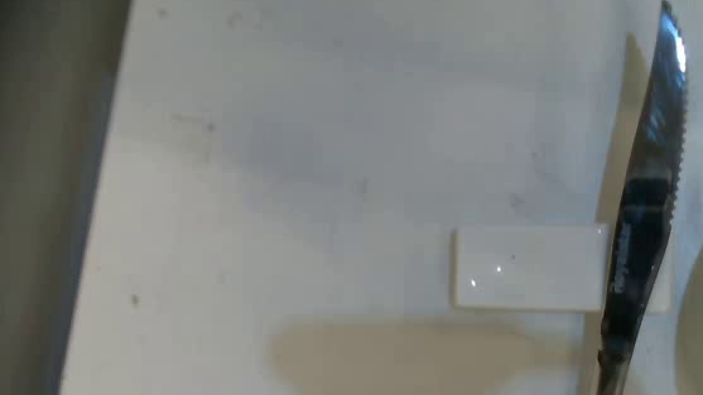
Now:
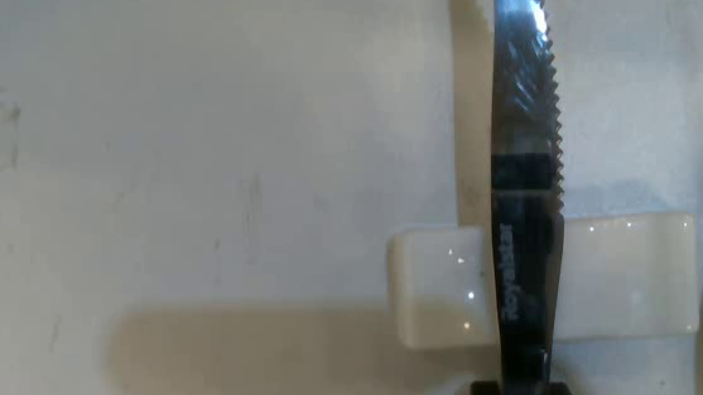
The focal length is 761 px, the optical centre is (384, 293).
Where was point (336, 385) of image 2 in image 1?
[408, 330]
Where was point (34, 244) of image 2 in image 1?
[217, 216]
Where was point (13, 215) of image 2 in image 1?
[205, 195]
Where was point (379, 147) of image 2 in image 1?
[452, 163]
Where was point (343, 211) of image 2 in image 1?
[424, 207]
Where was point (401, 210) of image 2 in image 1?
[465, 209]
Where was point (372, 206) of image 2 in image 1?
[444, 205]
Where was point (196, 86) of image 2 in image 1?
[331, 115]
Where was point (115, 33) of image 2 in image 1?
[281, 77]
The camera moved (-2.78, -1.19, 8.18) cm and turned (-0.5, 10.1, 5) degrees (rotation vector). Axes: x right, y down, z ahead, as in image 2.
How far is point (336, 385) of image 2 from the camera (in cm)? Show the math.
Match in image 1: (408, 330)
Lens distortion: small
With the camera's turn undone = (408, 330) rotated by (0.5, -10.1, -5) degrees = (276, 327)
Parallax in x = 276 - 336 = -60 px
Pixels from centre = 276 - 384 = -108 px
Depth = (focal length × move right - pixels from centre × move ahead) / parallax = (761 × (-2.78) - (-108) × 8.18) / (-60) = (-2115.58 - (-883.44)) / (-60) = -1232.14 / (-60) = 20.5 cm
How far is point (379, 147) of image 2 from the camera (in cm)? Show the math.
Match in image 1: (452, 163)
Lens distortion: small
With the camera's turn undone = (452, 163) rotated by (0.5, -10.1, -5) degrees = (306, 156)
Parallax in x = 306 - 379 = -73 px
Pixels from centre = 306 - 384 = -78 px
Depth = (focal length × move right - pixels from centre × move ahead) / parallax = (761 × (-2.78) - (-78) × 8.18) / (-73) = (-2115.58 - (-638.04)) / (-73) = -1477.54 / (-73) = 20.2 cm
